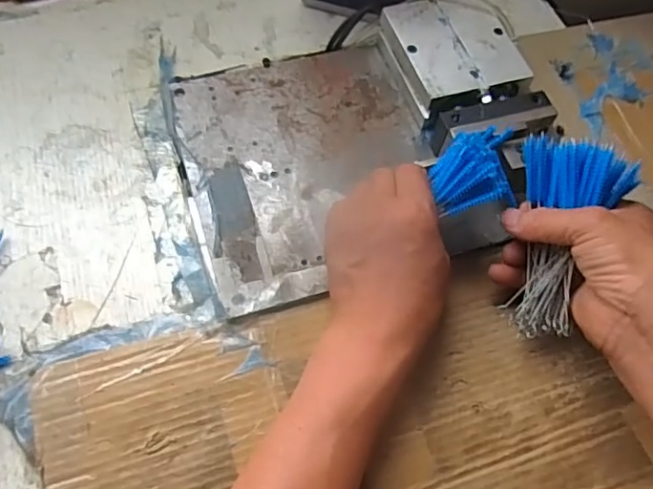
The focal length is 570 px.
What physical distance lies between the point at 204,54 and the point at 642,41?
44.1 cm

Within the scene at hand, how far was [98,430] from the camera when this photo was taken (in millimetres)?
360

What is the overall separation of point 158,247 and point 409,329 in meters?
0.20

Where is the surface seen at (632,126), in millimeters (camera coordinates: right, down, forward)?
(279, -108, 517)

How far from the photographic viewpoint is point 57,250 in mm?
426

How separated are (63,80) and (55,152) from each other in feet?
0.26

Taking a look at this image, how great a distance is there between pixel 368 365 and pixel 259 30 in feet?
1.19

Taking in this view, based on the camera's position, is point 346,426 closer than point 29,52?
Yes

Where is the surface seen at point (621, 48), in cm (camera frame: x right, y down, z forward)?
(29.5, -19.7, 56.7)

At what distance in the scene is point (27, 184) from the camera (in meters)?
0.45

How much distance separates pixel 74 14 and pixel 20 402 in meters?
0.38

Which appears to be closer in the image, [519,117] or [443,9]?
[519,117]

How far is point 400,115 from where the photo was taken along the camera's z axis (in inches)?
19.58

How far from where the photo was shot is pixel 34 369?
14.89 inches

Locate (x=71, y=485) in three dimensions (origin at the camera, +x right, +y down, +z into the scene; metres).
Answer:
(-0.156, 0.147, 0.344)

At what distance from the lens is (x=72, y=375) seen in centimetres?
37.5

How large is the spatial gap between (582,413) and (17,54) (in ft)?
1.83

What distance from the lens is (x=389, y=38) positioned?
50.5 centimetres

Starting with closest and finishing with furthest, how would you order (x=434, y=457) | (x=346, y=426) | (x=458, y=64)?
(x=346, y=426) < (x=434, y=457) < (x=458, y=64)

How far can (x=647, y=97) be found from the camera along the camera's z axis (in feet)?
1.76

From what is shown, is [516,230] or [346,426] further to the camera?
[516,230]

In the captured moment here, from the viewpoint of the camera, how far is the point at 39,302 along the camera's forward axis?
1.325ft

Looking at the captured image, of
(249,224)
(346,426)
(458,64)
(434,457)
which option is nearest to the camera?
(346,426)
